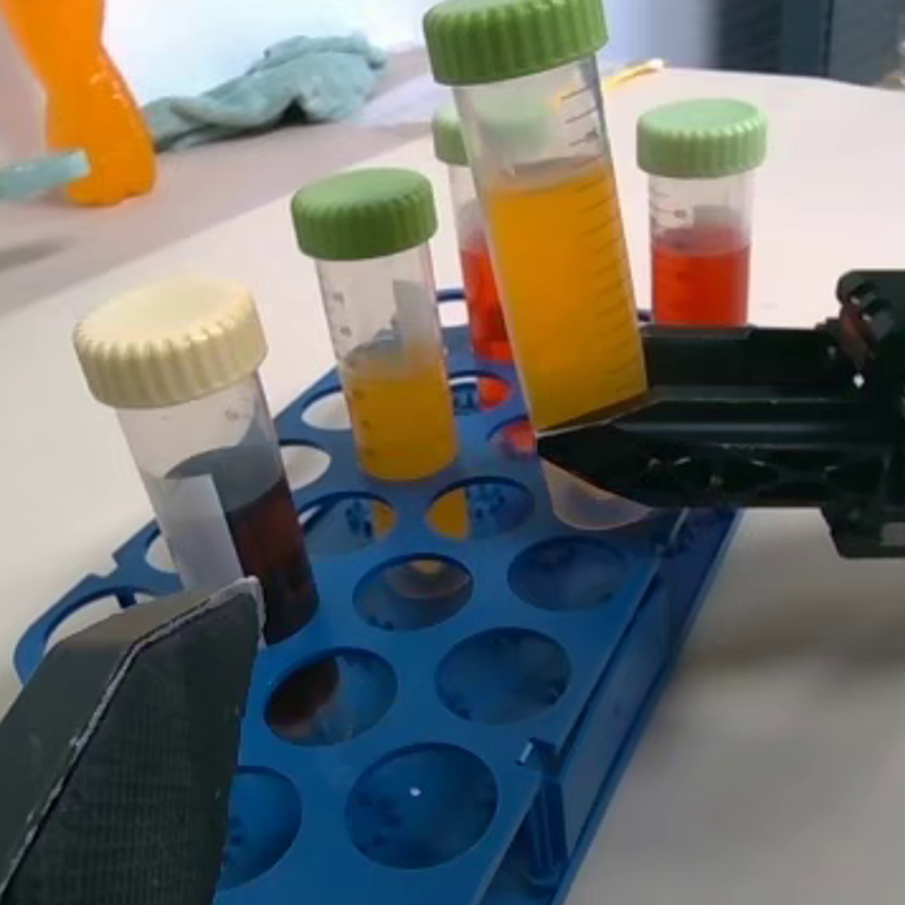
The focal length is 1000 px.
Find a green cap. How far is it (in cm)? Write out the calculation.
Pixel: (528, 26)
Edges: (427, 46), (601, 11)
Size in pixels = √((601 - 427)² + (46 - 11)²) = 177 px
True size ≈ 3.2 cm
Depth = focal length · true size / size in pixels = 1000 · 3.2 / 177 = 18.1 cm
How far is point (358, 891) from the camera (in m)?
0.16
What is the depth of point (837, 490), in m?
0.21
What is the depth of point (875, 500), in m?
0.21
